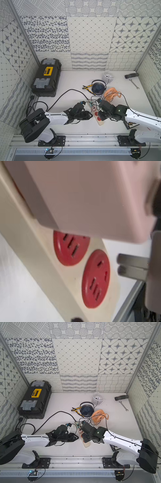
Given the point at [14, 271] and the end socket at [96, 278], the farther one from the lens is the end socket at [96, 278].
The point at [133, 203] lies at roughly 6.7 cm from the camera.
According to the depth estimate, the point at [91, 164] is 6.0 cm from the camera.
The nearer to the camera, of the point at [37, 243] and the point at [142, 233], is the point at [142, 233].
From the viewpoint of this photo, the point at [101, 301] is 16.9 cm away.
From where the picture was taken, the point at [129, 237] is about 7.7 cm away.
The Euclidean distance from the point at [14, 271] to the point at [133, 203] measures 9.0 cm.
